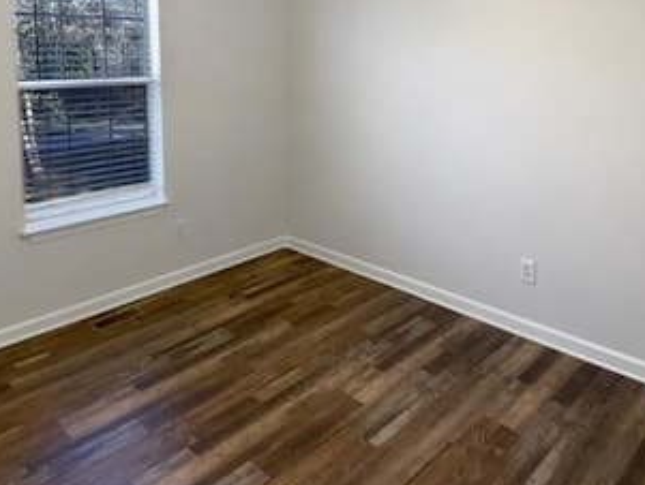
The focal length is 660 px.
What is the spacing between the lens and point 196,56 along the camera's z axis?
4.04 m

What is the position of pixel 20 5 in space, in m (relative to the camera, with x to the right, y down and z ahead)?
(-1.50, -1.18, 3.31)

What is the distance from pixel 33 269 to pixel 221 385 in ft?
4.20

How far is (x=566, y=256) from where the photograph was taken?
331 centimetres

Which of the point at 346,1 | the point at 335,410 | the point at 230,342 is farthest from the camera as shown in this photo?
the point at 346,1

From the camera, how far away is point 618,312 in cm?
315

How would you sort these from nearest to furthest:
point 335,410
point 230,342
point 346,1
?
point 335,410, point 230,342, point 346,1

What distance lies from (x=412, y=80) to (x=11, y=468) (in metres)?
2.81

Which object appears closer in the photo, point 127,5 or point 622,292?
point 622,292

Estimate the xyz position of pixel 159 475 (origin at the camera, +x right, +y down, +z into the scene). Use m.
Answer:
(-0.60, 0.86, 2.42)

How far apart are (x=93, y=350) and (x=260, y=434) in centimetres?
118

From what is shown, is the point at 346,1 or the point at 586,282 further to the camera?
the point at 346,1

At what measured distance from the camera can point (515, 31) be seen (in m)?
3.29

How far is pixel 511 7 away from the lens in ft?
10.8

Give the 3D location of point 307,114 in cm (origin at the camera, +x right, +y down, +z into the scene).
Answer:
(-10, -88, 455)

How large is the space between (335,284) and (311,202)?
0.73 metres

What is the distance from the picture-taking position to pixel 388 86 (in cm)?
397

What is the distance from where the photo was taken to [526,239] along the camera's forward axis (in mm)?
3469

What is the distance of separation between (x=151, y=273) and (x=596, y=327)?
2.59 m

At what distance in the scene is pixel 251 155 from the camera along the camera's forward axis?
453 centimetres

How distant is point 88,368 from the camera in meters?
3.21

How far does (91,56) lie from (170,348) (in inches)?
65.6

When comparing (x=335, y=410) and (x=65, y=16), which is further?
(x=65, y=16)
